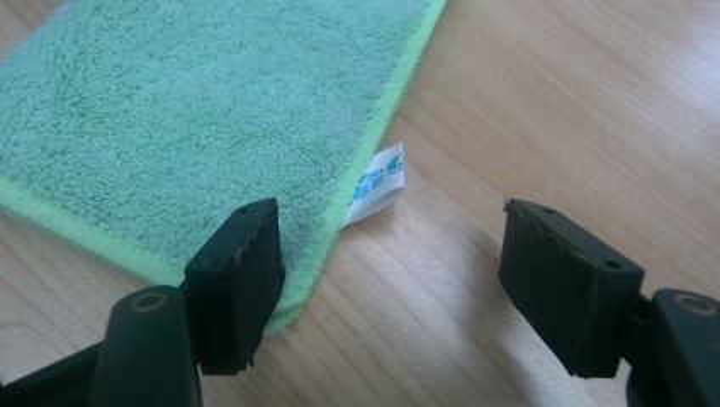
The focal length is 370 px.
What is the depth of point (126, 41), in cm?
13.9
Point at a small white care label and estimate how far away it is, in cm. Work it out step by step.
Location: (381, 185)
Endpoints: (360, 219), (401, 151)
Size in the image = √((401 - 360)² + (219 - 151)²) = 79 px
Real size ≈ 2.6 cm
Distance from the camera = focal length · real size / size in the image = 370 · 2.6 / 79 = 12.2 cm
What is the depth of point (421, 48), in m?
0.141
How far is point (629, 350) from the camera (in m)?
0.064
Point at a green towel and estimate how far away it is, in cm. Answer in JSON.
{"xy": [191, 107], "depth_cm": 12.9}
